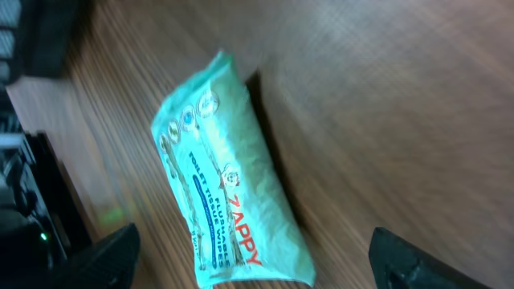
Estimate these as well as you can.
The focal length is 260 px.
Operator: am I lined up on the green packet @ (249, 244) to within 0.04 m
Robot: yes
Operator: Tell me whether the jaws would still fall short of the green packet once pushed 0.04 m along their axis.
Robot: no
